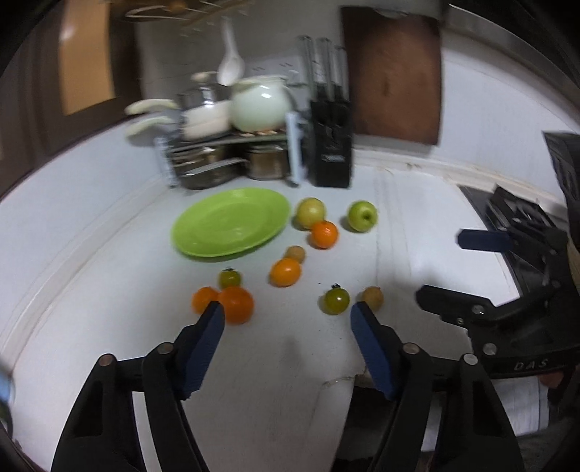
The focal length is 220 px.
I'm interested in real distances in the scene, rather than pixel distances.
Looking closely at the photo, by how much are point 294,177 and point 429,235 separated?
0.30 m

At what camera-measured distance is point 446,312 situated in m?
0.10

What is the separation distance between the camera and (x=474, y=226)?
1.101 ft

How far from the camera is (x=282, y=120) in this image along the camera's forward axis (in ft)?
1.40

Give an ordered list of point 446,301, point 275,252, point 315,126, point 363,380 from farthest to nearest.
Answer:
point 315,126
point 275,252
point 363,380
point 446,301

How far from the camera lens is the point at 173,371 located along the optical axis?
65 millimetres

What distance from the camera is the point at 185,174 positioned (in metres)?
0.47

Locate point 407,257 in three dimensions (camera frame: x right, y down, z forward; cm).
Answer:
(17.4, 1.6, 29.3)

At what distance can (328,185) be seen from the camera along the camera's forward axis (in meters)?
0.48

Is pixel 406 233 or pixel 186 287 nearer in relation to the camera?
pixel 186 287

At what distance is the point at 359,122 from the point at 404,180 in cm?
19.6

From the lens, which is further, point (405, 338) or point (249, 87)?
point (249, 87)

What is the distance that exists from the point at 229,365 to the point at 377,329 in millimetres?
169

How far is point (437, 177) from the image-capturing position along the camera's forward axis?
522 millimetres

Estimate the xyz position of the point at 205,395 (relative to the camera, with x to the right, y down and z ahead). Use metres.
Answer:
(-0.080, 0.144, 0.171)

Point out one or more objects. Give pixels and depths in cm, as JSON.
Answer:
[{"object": "wooden cutting board", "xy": [393, 73], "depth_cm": 38.7}, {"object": "black knife block", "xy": [332, 143], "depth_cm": 43.0}, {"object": "green apple", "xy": [361, 215], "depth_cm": 32.4}, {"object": "yellow-green apple", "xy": [311, 212], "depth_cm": 34.1}, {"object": "white teapot", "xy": [259, 105], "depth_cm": 39.1}, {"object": "empty green plate", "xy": [232, 227], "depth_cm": 38.8}]

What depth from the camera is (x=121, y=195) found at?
45.3 cm

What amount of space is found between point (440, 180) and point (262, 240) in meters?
0.53
